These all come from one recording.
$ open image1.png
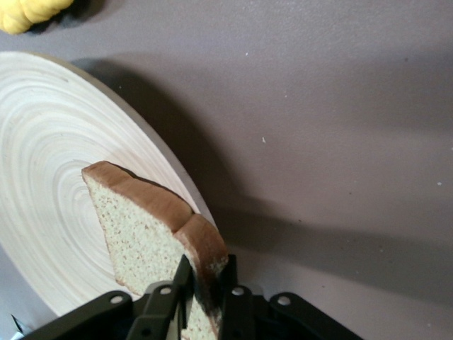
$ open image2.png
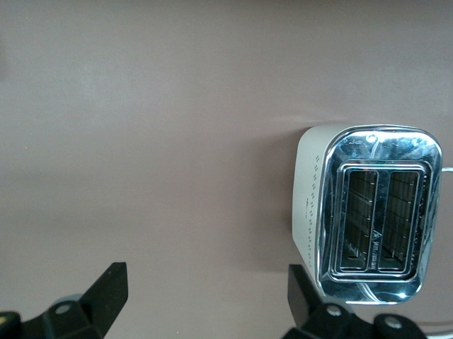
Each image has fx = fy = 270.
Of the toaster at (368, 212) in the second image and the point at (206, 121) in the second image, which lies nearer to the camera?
the toaster at (368, 212) in the second image
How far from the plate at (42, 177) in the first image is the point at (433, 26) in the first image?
28.3 cm
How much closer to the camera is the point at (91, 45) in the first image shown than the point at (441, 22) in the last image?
28.8 cm
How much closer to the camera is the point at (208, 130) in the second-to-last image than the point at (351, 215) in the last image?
22.8 cm
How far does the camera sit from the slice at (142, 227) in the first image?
15.8 cm
